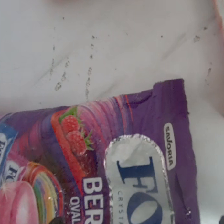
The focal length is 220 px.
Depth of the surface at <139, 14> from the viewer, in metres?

approx. 0.127 metres

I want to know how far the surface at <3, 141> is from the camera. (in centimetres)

approx. 12.6 centimetres

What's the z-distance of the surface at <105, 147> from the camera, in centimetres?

approx. 10.2 centimetres

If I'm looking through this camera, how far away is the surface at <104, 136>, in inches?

approx. 4.1 inches

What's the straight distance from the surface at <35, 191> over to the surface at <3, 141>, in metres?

approx. 0.032 metres

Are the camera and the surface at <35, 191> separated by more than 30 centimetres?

no

